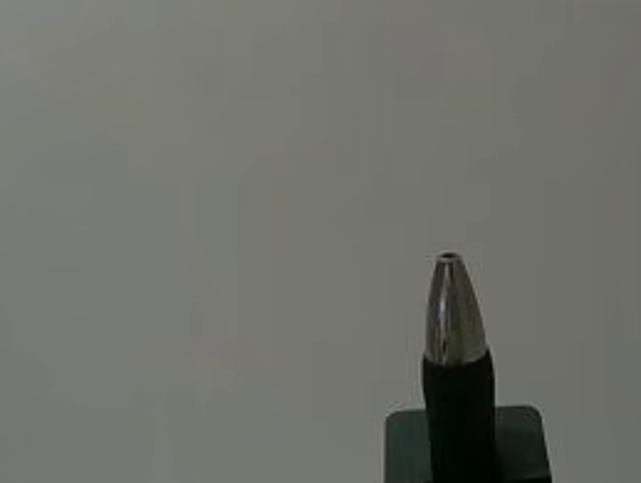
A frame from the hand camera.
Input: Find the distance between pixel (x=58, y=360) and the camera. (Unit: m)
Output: 0.533 metres
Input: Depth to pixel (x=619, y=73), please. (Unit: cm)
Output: 27.9 centimetres
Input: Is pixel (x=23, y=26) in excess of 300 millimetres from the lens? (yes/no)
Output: yes
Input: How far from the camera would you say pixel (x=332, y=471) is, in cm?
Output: 42.4 centimetres
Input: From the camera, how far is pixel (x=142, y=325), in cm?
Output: 47.1 centimetres
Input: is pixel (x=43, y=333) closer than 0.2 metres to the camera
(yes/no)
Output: no
